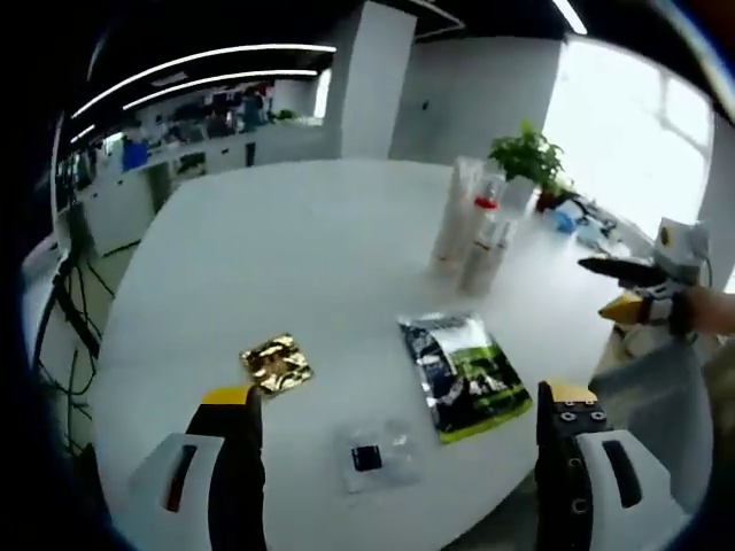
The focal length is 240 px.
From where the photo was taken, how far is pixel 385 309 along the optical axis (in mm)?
307

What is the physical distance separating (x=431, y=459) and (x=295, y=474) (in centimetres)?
11.5

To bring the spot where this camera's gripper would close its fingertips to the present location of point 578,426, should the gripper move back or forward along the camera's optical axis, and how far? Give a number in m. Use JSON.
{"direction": "back", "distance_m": 0.066}

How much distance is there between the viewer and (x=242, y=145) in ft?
5.153

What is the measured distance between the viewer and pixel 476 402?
0.709ft

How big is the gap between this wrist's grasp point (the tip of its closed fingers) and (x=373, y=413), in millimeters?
101

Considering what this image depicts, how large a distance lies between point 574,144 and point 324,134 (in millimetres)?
2148

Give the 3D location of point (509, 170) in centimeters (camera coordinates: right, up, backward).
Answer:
(48.4, 46.5, -85.5)

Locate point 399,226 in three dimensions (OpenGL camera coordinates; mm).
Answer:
(13, 118, -508)

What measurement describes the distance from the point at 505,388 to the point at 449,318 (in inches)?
4.62

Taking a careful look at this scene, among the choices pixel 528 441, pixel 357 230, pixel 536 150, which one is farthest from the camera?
pixel 536 150

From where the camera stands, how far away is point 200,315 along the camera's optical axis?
23.6 centimetres

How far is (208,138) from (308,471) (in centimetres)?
382.3

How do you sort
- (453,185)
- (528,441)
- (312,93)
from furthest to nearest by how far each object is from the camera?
1. (312,93)
2. (453,185)
3. (528,441)

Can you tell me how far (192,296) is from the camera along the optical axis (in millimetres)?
254

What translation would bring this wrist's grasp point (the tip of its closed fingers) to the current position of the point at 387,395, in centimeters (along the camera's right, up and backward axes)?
(-0.2, -5.7, -9.1)

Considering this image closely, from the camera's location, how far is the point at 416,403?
212mm

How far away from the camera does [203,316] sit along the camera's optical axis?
0.236 metres

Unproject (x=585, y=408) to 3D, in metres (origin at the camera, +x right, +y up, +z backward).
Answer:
(0.080, -0.052, -0.067)

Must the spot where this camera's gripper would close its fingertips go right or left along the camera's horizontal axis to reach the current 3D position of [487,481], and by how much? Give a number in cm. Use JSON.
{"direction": "right", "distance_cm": 8.7}

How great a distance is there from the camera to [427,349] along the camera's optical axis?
26.4 centimetres

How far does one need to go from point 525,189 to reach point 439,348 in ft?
3.017

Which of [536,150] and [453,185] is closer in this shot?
[453,185]

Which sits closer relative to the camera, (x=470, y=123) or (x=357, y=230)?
(x=357, y=230)

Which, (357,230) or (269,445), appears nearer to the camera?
(269,445)

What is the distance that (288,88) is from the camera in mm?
3834

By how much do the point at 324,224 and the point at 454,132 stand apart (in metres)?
2.731
